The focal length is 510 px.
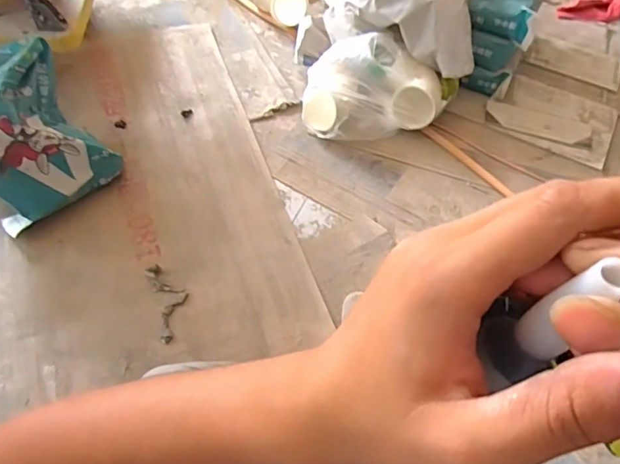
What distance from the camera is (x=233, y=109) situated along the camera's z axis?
1457 millimetres

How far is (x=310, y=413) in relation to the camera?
0.638ft

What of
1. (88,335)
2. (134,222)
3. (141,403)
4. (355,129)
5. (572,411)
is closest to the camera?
(572,411)

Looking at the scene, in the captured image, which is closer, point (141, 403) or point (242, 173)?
point (141, 403)

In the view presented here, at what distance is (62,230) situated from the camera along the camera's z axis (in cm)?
116.6

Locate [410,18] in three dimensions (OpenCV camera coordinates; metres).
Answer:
(0.250, -0.531, 1.314)

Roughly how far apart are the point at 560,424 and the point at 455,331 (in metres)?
0.040

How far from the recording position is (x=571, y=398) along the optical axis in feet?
0.453

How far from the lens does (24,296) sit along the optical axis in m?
1.073

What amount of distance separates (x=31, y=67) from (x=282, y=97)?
65.0 cm

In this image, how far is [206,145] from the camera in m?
1.366

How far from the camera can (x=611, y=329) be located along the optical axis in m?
0.145

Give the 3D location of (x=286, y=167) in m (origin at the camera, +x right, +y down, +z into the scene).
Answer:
(-0.064, -0.168, 1.344)

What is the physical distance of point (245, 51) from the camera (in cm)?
161.2

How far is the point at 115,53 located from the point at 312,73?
62.8 centimetres

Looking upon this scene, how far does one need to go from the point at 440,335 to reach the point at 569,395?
0.040m

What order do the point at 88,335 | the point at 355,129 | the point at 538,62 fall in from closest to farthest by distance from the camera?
the point at 88,335 → the point at 355,129 → the point at 538,62

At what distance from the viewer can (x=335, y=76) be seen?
4.305ft

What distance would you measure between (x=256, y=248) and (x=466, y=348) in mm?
1036

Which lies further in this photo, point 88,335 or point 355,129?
point 355,129

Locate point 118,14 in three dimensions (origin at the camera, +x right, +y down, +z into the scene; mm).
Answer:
(-618, -698, 1658)

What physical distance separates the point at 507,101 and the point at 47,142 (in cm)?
125.6

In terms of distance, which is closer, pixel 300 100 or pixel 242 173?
pixel 242 173
